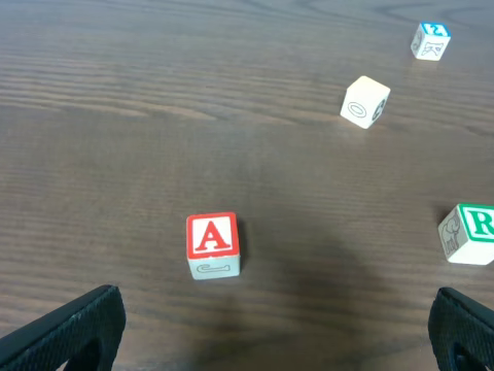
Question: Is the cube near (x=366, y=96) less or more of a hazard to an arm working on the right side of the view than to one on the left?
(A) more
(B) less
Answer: A

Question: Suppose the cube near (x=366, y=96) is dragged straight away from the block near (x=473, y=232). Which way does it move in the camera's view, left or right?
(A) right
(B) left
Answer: B

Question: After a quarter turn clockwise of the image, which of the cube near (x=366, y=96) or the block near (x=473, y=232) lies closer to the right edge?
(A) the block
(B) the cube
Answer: B

